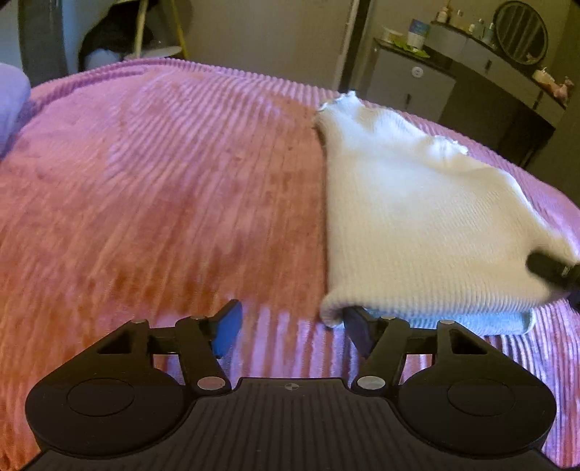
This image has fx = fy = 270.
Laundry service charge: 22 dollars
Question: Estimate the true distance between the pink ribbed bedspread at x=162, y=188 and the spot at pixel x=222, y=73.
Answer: 33.7 centimetres

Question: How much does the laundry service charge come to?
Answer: The laundry service charge is 22 dollars.

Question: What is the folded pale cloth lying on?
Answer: The pinkish ribbed bedspread

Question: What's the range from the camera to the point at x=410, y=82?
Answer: 103.2 centimetres

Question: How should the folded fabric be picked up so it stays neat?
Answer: Support it from underneath and lift it gently so the folds don't come undone.

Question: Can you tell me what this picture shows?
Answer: A black gripper reaches over a bed with a pinkish, ribbed cover, where a folded pale cloth is lying, with furniture in the background.

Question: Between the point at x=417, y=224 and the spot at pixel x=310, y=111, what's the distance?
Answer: 23.1 centimetres

